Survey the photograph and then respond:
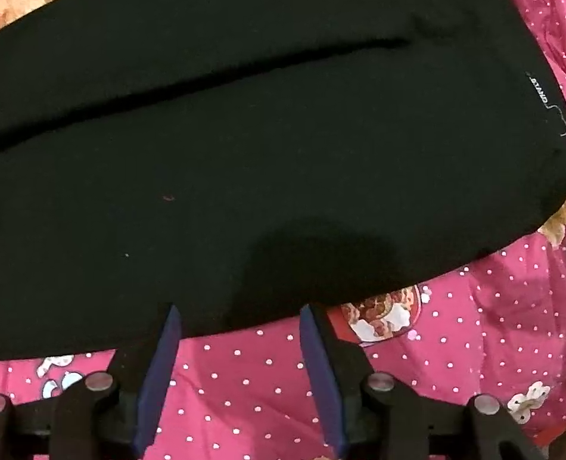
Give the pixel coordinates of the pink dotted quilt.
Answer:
(242, 408)

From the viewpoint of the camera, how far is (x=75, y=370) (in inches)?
8.01

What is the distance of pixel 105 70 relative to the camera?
24.2 centimetres

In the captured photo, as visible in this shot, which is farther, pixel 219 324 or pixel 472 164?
pixel 472 164

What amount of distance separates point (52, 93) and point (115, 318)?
0.182m

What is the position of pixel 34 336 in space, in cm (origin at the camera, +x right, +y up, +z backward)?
(-16.8, -7.7, -20.2)

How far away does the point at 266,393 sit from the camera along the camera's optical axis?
0.212m

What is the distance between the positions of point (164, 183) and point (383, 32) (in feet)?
0.732

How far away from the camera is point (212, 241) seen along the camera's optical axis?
0.234 meters

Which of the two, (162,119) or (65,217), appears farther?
(162,119)

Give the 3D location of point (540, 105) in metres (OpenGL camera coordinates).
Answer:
(0.275, 0.124, -0.298)

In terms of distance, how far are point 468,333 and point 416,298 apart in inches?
2.00

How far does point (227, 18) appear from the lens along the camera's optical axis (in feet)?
0.857

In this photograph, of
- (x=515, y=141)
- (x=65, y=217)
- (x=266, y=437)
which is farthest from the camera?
(x=515, y=141)

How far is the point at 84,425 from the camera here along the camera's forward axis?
5.9 cm

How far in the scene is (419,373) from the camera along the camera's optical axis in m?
0.230

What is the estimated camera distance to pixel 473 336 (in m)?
0.239

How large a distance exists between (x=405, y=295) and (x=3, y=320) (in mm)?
287

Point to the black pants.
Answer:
(242,139)
